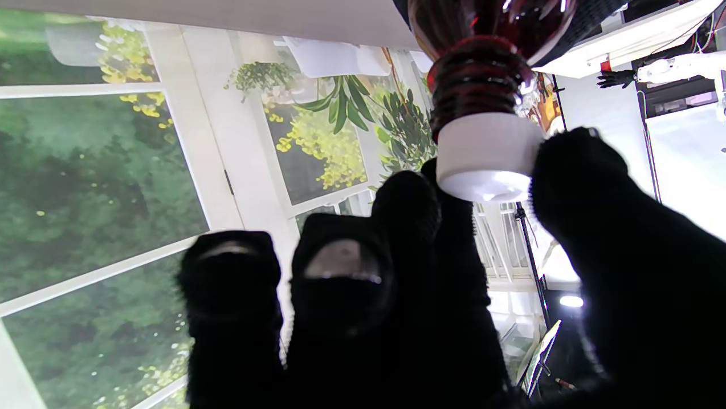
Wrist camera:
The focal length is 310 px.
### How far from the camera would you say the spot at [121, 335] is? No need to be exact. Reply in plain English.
Roughly 0.37 meters.

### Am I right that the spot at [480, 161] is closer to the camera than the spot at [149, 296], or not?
Yes.

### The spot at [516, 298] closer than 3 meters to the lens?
Yes.

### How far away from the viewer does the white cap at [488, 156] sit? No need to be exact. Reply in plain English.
Close to 0.08 meters.

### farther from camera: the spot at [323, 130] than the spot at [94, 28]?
Yes.

